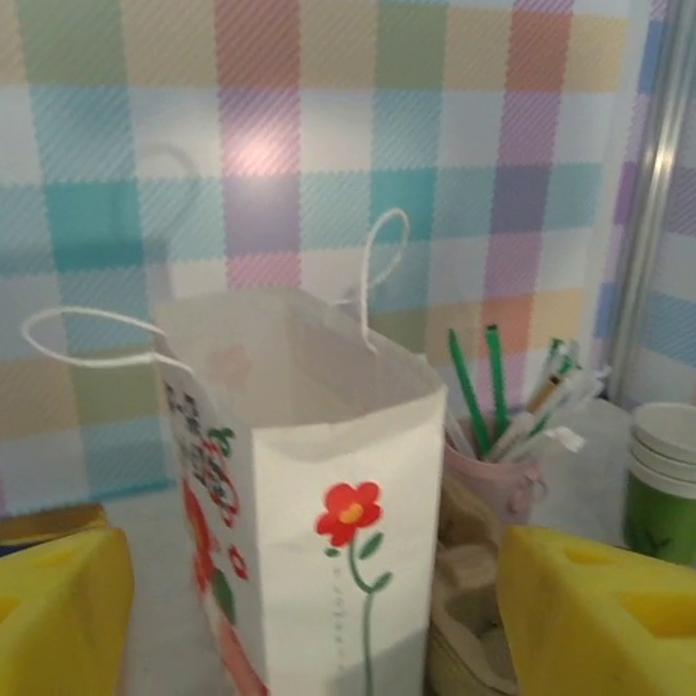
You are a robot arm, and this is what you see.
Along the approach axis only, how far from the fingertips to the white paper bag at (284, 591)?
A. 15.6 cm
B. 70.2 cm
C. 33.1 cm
A.
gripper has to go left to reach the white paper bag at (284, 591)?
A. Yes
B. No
A.
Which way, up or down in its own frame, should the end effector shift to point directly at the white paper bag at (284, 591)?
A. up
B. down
B.
